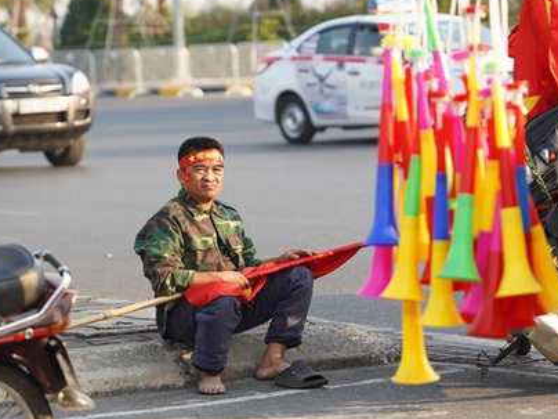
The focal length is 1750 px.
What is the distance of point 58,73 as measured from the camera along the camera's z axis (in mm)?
19399

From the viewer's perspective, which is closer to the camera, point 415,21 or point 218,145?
point 415,21

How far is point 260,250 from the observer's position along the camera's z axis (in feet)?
40.3

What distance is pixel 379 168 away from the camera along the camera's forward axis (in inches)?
230

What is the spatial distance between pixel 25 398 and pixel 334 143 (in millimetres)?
17327

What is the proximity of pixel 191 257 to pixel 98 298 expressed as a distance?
107 inches

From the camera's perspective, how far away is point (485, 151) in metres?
5.43

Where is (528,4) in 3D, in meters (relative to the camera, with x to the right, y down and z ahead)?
(1.04, -0.85, 7.27)

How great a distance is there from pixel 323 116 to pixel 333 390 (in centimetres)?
1464

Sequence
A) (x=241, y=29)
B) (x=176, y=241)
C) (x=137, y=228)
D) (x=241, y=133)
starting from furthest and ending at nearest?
(x=241, y=29) → (x=241, y=133) → (x=137, y=228) → (x=176, y=241)

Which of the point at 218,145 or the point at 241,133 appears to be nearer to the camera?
the point at 218,145

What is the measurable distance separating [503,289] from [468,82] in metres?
0.71

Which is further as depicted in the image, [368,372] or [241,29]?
[241,29]

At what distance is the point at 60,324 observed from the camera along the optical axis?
207 inches

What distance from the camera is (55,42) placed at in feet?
174

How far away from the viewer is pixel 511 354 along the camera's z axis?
8088 millimetres

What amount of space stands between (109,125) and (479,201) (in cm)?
2399

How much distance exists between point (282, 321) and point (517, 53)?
1.56 metres

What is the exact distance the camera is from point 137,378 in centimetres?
771

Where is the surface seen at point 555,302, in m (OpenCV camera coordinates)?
(0.85, 0.28, 5.34)

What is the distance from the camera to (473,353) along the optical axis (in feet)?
27.0

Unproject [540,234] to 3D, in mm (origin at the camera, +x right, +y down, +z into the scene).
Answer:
(814, 77, 5412)

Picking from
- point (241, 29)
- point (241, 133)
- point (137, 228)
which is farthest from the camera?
point (241, 29)
